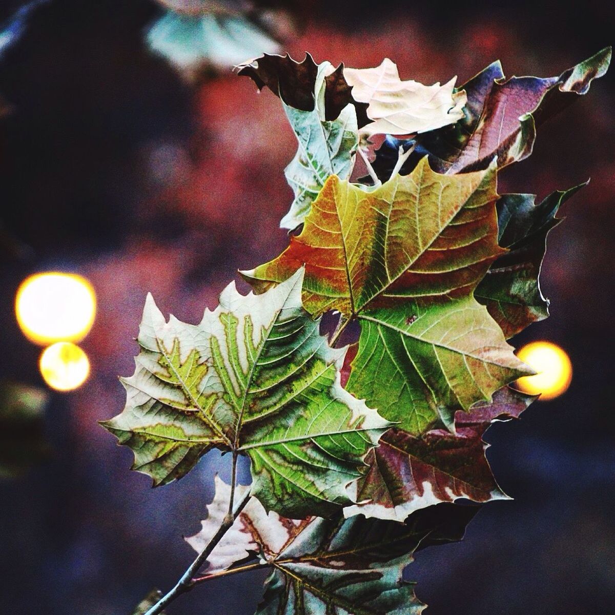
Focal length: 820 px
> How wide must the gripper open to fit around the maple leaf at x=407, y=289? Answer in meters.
Looks like 0.129 m.
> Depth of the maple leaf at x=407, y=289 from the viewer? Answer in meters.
It's about 0.414 m away.
